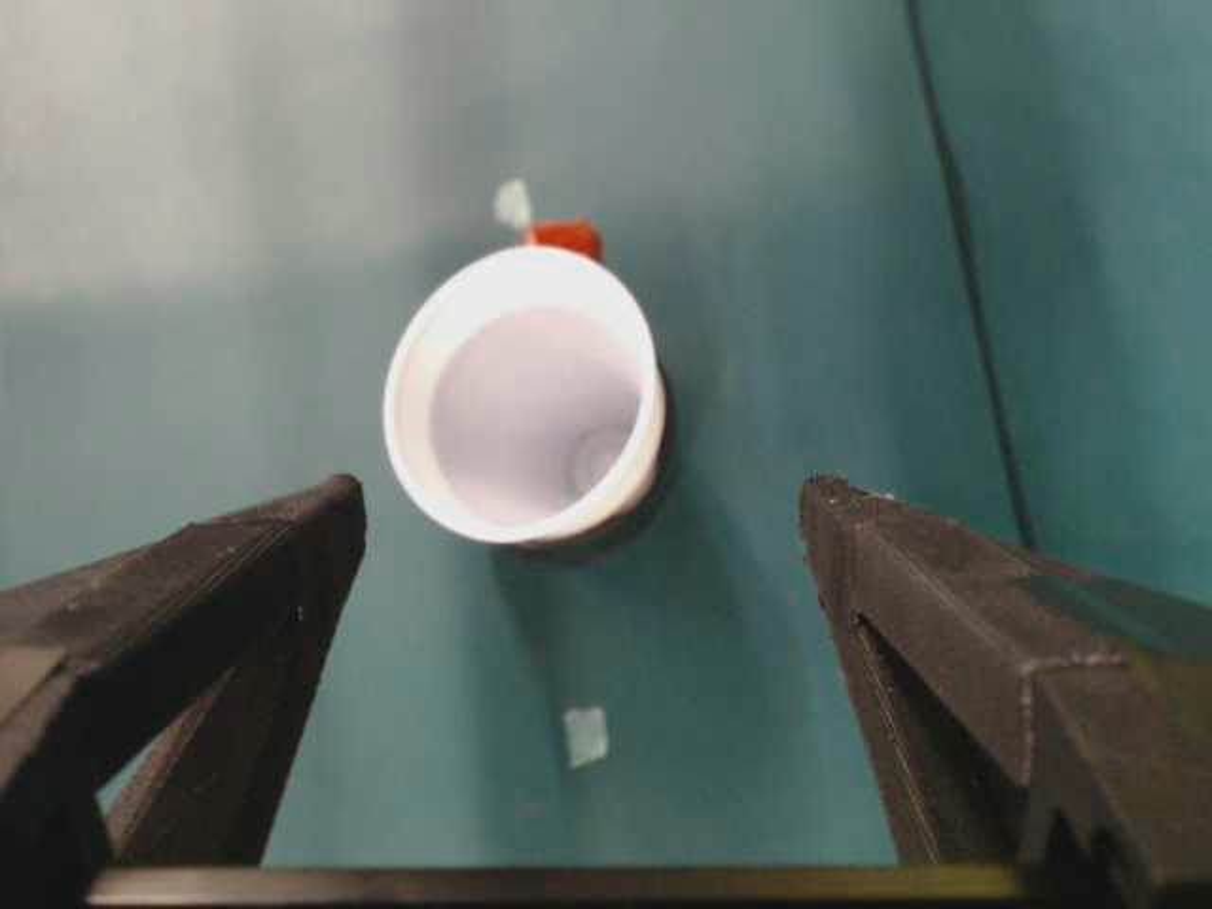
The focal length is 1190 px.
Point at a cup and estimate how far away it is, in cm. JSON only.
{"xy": [523, 396], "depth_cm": 36.5}
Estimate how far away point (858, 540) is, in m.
0.102
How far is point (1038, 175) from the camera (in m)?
0.422
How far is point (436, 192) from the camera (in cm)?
42.6
